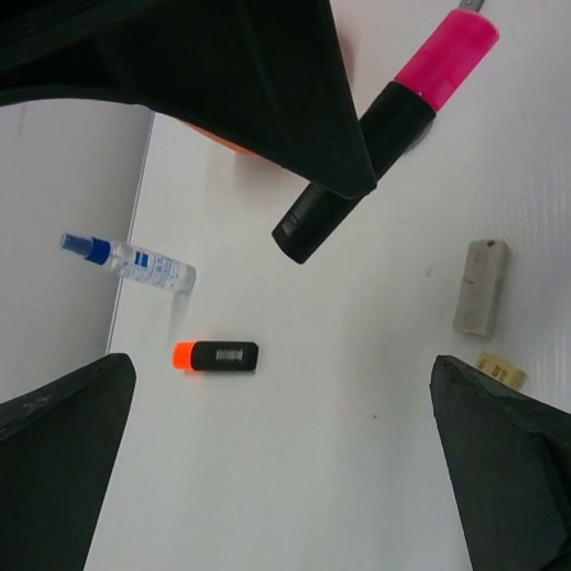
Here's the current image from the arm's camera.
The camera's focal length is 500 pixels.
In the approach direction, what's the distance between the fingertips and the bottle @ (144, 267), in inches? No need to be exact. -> 10
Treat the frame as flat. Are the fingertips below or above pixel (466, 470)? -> above
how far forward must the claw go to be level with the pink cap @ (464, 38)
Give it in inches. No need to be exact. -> 4
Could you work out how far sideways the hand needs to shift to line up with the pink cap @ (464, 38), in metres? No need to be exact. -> 0.06 right
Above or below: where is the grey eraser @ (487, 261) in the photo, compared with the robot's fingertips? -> above
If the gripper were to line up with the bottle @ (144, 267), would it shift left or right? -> left
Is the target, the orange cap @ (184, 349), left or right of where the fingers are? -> left
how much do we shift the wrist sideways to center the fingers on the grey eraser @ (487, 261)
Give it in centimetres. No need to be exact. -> 11 right
